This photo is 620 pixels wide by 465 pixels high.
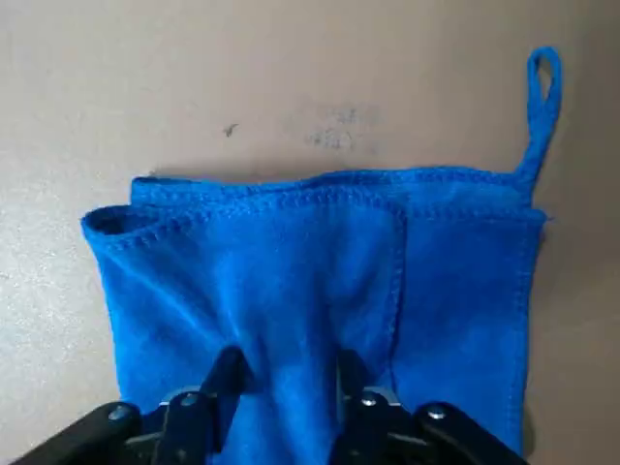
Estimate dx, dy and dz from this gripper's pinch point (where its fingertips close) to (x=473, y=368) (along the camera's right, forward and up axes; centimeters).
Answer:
(7.6, 0.1, -0.2)

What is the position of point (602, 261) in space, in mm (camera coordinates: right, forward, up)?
(121, 155, -11)

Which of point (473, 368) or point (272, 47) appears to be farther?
point (473, 368)

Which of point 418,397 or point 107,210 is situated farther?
point 418,397

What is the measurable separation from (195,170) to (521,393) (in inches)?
6.48

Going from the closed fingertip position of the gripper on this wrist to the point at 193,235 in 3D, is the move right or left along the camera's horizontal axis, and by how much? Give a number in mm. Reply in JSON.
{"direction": "left", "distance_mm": 33}

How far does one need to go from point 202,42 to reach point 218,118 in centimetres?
2.7

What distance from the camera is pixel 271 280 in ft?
0.447

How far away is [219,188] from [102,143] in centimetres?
5.0

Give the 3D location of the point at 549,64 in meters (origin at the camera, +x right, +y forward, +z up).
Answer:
(0.088, 0.138, 0.063)

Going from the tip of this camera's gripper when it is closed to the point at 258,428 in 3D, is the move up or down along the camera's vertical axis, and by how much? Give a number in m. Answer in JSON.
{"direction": "down", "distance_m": 0.024}

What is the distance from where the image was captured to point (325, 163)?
14.4 centimetres

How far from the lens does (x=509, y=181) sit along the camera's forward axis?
144mm

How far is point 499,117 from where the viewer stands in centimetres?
14.2

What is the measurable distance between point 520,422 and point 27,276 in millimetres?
217

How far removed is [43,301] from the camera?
15.3 cm

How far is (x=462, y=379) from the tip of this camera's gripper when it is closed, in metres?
0.072

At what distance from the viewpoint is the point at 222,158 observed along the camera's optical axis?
0.142 m

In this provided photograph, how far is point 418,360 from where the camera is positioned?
0.154 meters

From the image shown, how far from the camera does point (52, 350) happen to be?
0.515ft

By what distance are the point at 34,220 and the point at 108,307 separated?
1.82 inches

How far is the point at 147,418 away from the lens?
107 millimetres

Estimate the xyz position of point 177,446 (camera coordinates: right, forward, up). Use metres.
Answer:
(-0.029, 0.080, -0.046)

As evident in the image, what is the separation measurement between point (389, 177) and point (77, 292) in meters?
0.133
